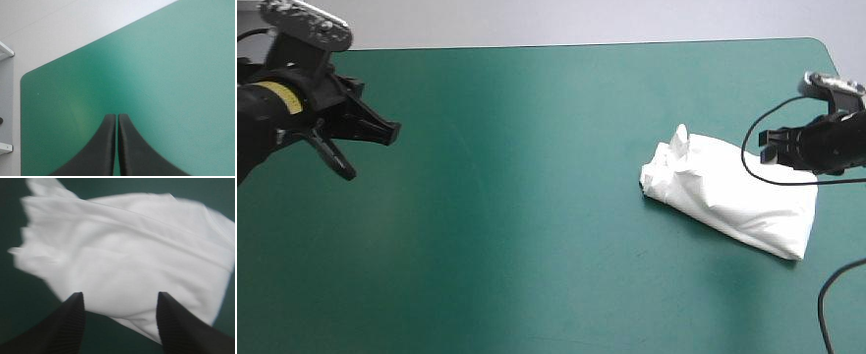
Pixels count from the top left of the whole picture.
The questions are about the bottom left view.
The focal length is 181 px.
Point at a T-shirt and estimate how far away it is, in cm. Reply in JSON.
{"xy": [124, 251], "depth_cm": 27.6}
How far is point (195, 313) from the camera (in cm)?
24.6
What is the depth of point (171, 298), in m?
0.107
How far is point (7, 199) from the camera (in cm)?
34.1
